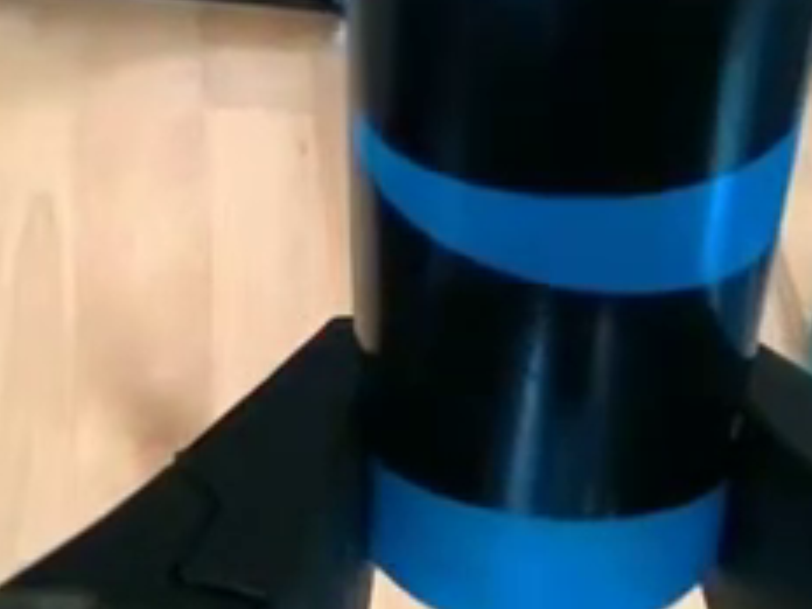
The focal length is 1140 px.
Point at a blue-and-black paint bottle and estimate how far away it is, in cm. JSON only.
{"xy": [596, 47], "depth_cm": 7.0}
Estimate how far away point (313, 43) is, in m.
0.491
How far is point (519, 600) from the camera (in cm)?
8.8
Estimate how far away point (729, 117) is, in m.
0.074
